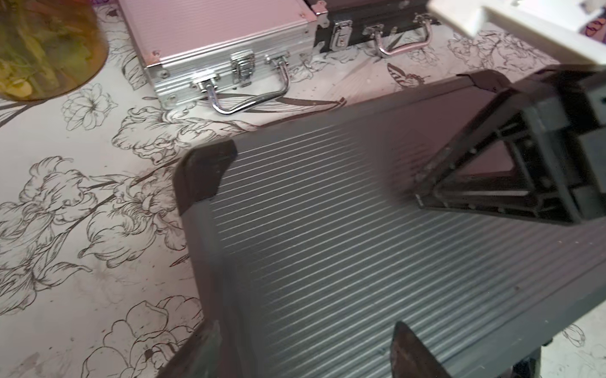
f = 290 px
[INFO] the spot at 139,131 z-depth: 32.6 centimetres.
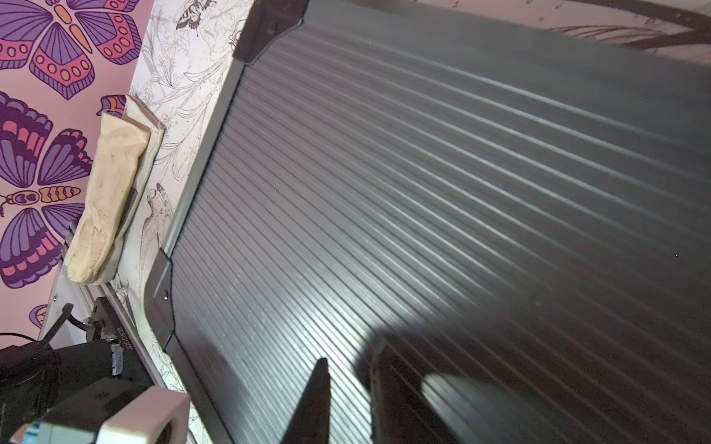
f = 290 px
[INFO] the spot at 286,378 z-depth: 12.1 centimetres.
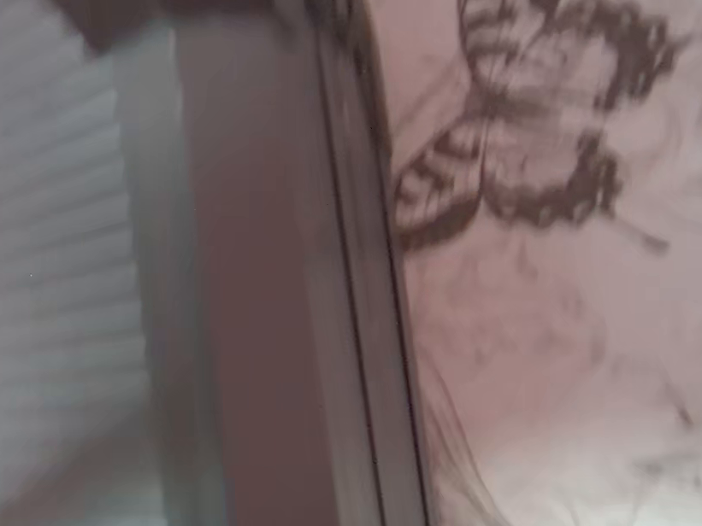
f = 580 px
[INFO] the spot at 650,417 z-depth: 15.5 centimetres.
